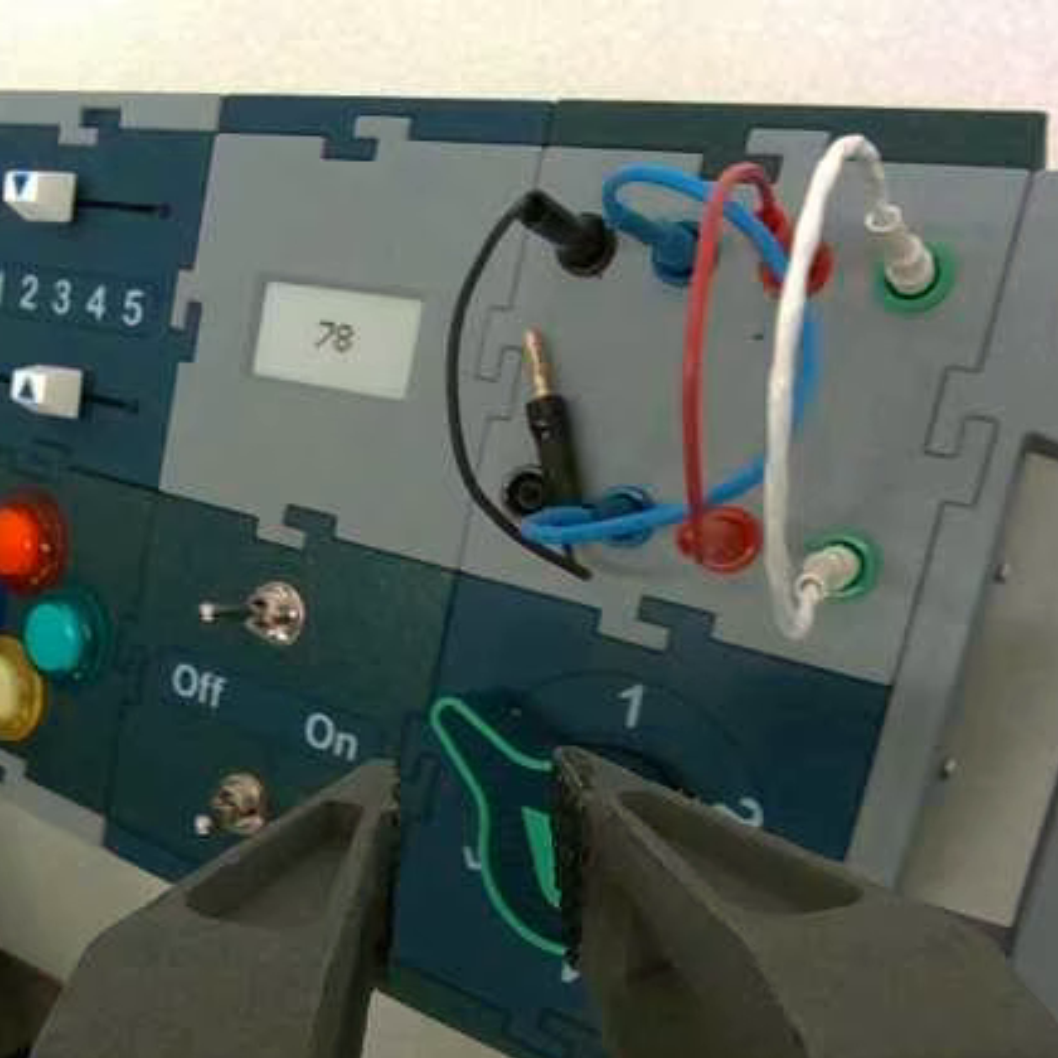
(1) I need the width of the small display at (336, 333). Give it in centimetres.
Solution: 2.4
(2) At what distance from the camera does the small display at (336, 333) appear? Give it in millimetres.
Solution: 271
